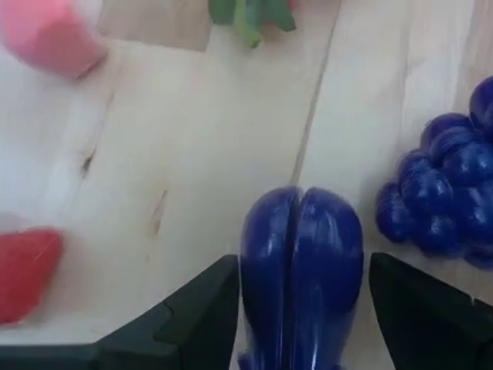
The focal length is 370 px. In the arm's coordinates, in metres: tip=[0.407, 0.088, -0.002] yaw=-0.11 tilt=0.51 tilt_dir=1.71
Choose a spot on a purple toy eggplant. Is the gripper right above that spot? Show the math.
Purple toy eggplant: at (300, 256)
Going straight down, the gripper lands at: (306, 266)
Error right in the picture ≈ 0.000 m
Error up in the picture ≈ 0.003 m
Picture right, in the arm's axes = (cos(yaw), sin(yaw)) = (cos(-0.11), sin(-0.11)) = (0.994, -0.110)
Picture up, in the arm's axes = (-sin(yaw), cos(yaw)) = (0.110, 0.994)
Move = error right × picture right + error up × picture up = 0.000 × (0.994, -0.110) + 0.003 × (0.110, 0.994) = (0.000, 0.003) m
Target = tip + move = (0.407, 0.088) + (0.000, 0.003) = (0.407, 0.091) m
Length of the move = √(0.000² + 0.003²) = 0.003 m
Lined up (within 0.02 m)? 0.003 < 0.02, so yes
